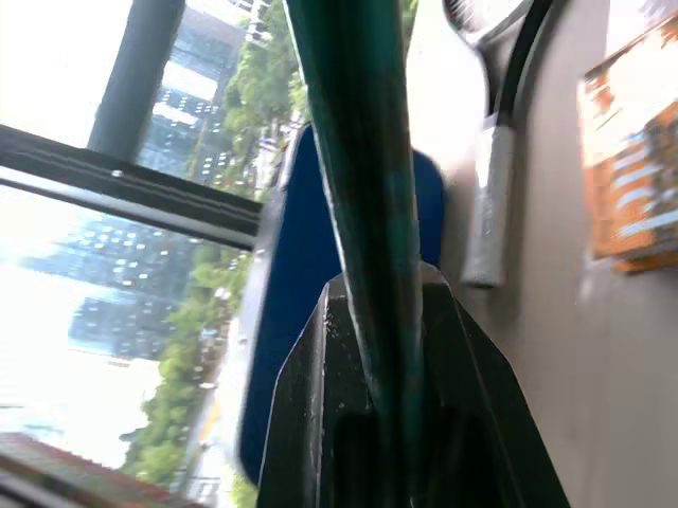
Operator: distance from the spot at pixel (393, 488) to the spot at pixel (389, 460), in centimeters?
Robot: 0.6
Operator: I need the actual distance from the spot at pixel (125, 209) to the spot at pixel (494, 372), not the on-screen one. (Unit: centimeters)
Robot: 92.8
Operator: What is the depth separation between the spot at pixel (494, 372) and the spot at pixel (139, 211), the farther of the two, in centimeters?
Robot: 79.9
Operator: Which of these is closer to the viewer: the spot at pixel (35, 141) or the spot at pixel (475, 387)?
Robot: spot at pixel (475, 387)
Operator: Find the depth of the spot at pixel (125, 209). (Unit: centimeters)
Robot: 86.0
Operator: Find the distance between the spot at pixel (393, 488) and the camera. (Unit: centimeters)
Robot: 6.4
